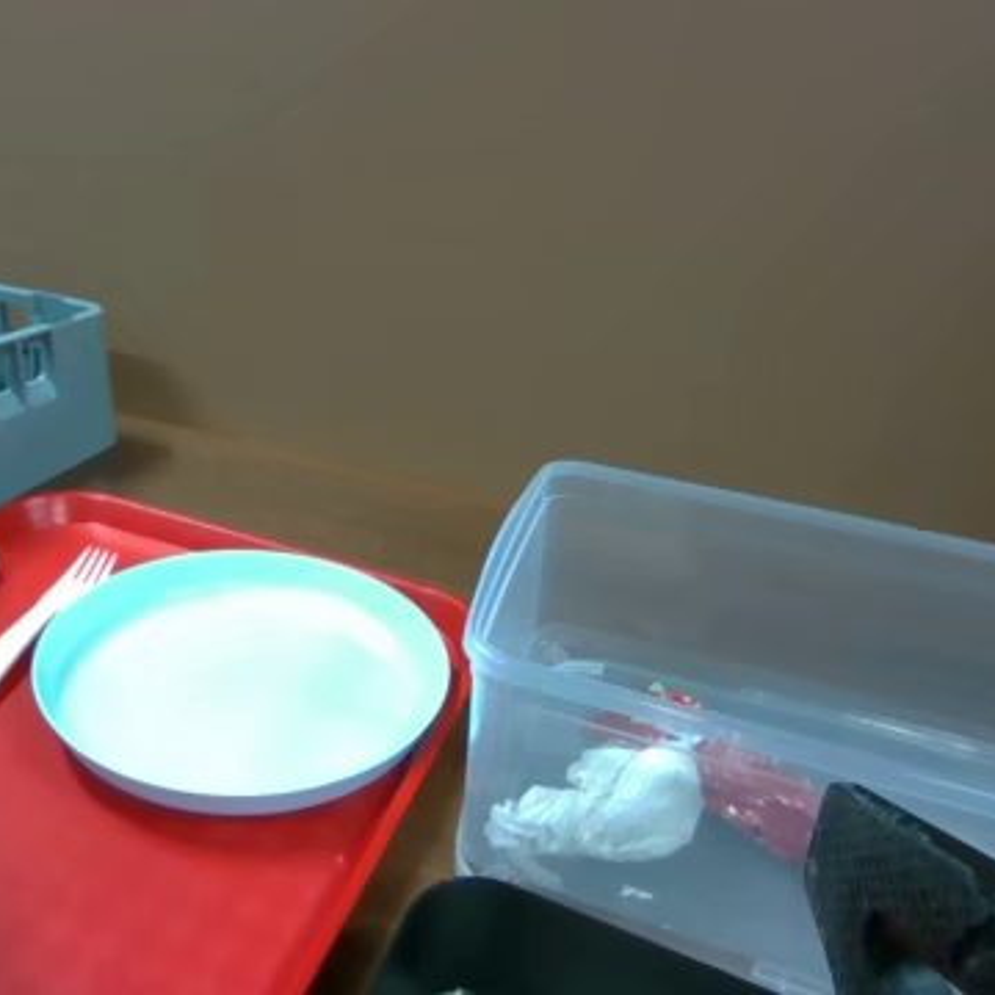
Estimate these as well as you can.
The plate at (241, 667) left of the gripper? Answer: yep
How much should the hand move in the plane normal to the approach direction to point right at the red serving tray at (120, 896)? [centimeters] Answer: left: 8.8 cm, down: 17.8 cm
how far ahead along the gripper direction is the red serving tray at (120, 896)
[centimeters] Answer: 14.5 cm
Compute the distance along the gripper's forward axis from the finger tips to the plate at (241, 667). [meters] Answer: 0.275 m
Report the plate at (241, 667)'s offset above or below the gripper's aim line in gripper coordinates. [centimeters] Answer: down: 17.6 cm
